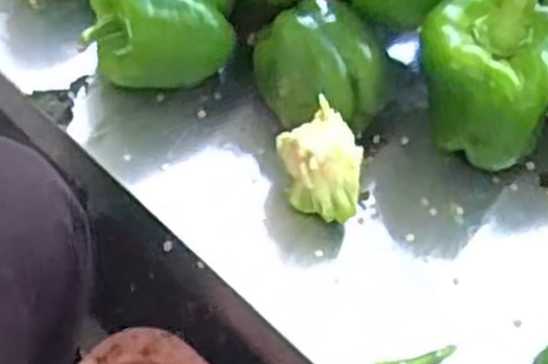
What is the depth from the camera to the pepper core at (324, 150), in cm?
45.3
